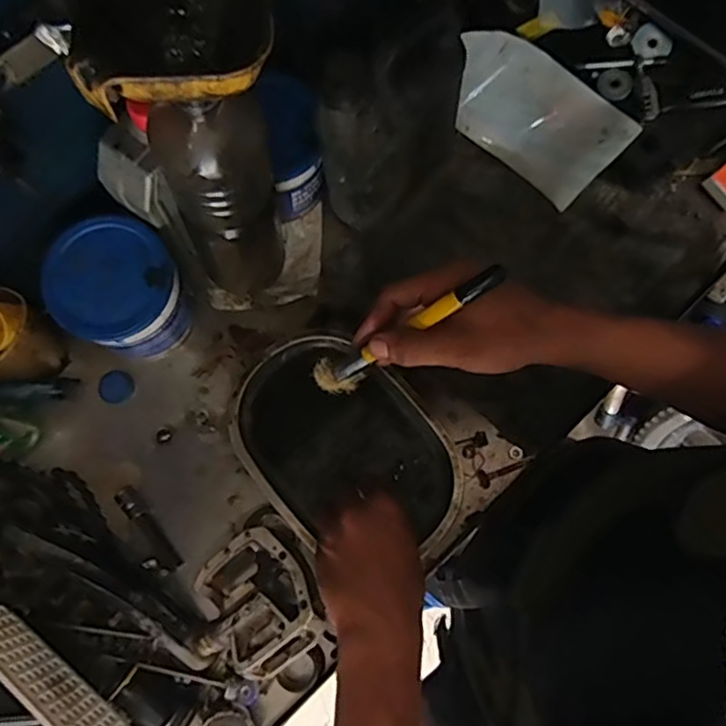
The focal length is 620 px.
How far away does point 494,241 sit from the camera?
23.94 inches

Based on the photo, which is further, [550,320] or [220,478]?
[220,478]

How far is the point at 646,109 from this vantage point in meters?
0.573

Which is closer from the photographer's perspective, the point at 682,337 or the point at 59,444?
the point at 682,337

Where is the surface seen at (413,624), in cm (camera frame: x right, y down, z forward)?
(3.4, 17.8, 42.1)

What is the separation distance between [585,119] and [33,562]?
60.9 cm

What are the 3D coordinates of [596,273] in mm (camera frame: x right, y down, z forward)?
(226, -86, 599)

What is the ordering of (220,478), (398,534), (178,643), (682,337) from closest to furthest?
1. (682,337)
2. (398,534)
3. (178,643)
4. (220,478)

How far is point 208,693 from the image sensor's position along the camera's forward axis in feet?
1.677

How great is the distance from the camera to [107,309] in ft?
1.647

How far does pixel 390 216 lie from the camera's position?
0.609 m

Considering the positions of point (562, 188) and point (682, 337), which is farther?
point (562, 188)

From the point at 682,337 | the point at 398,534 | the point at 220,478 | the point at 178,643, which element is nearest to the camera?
the point at 682,337

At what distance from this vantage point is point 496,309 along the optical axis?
41.6 cm

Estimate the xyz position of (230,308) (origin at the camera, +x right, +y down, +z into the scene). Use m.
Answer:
(-0.127, -0.053, 0.596)

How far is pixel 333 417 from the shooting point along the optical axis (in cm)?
56.7

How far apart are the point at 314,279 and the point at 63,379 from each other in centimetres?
24.9

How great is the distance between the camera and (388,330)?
1.408 feet

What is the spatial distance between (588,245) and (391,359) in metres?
0.288

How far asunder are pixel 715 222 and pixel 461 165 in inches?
10.00

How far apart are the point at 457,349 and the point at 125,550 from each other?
348 mm

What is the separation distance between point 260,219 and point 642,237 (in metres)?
0.370

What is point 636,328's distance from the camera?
409mm
